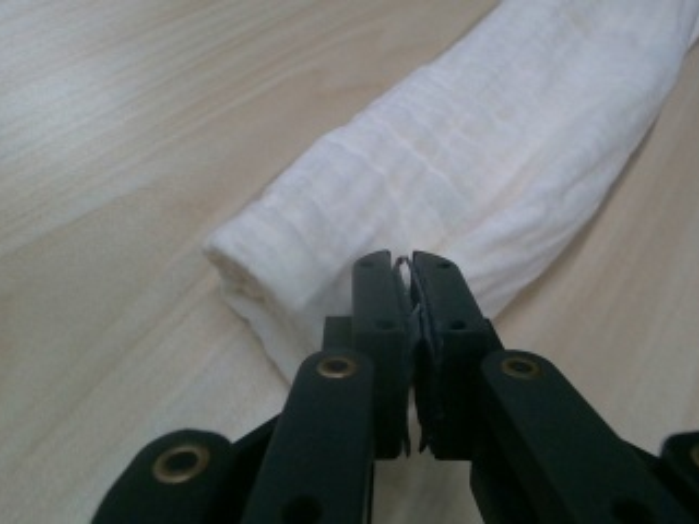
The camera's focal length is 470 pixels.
| depth of the rolled white muslin cloth at (x=461, y=177) | 13.9 centimetres |
| the point at (x=389, y=162) depth estimate | 13.5 centimetres |
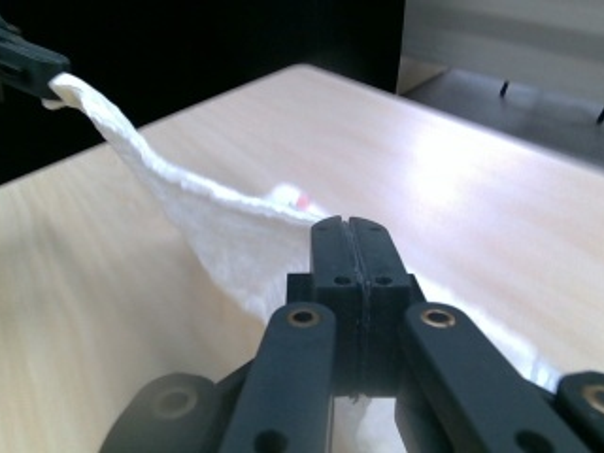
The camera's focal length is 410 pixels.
| depth of the point at (x=212, y=172) | 47.2 centimetres |
| the point at (x=238, y=106) depth estimate | 59.9 centimetres |
